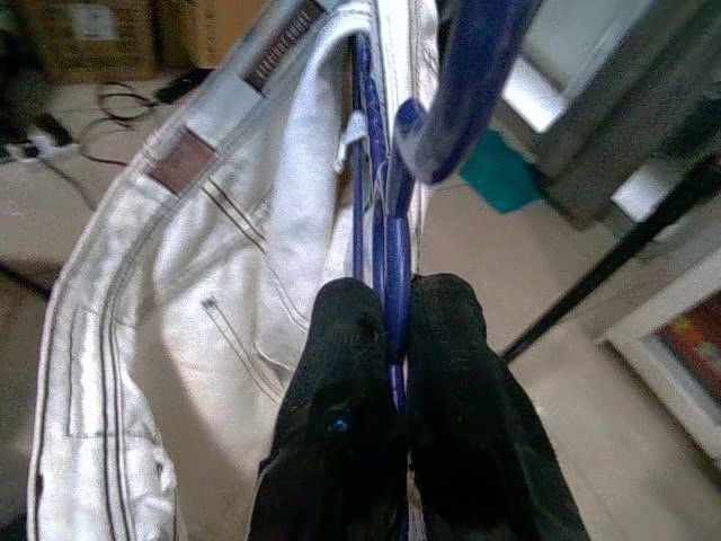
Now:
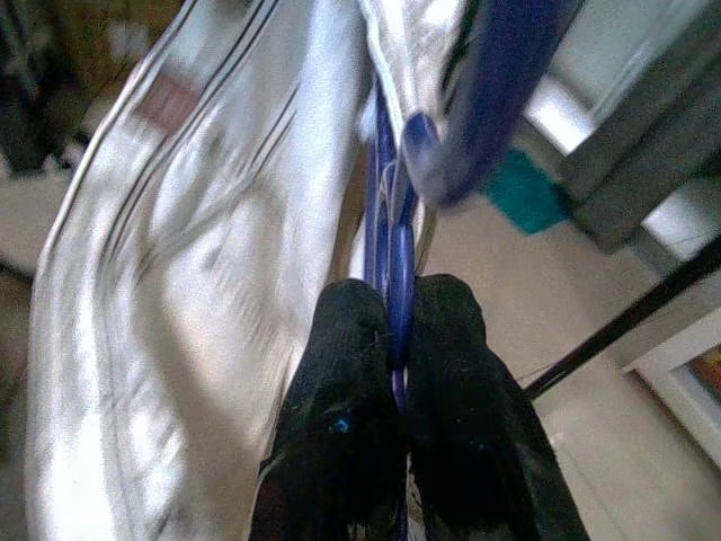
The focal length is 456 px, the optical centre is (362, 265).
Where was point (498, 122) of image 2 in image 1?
on the gripper
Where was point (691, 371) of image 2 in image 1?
[661, 340]
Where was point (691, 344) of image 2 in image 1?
[659, 312]
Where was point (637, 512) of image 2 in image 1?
[610, 475]
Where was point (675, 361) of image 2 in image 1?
[645, 330]
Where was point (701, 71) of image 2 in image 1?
[664, 47]
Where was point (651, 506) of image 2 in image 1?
[624, 469]
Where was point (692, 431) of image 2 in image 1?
[661, 396]
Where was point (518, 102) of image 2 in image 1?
on the gripper
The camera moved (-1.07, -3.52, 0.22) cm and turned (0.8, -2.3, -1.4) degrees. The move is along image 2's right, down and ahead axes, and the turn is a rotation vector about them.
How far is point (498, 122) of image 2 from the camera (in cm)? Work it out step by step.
Same point in image 1: it moves with the camera, so can't triangulate
Depth ≈ 5.9 cm
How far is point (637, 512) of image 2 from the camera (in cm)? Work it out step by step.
Same point in image 1: (610, 475)
Lens distortion: small
With the camera's turn undone = (610, 475) rotated by (-0.8, 2.3, 1.4) degrees = (631, 494)
Parallax in y = 494 − 512 = -18 px
Pixels from centre = 494 − 265 = 229 px
Depth = (focal length × move down − pixels from centre × move ahead) / parallax = (456 × (-3.52) − 229 × 0.22) / (-18) = (-1605.12 − 50.38) / (-18) = -1655.5 / (-18) = 92.0 cm
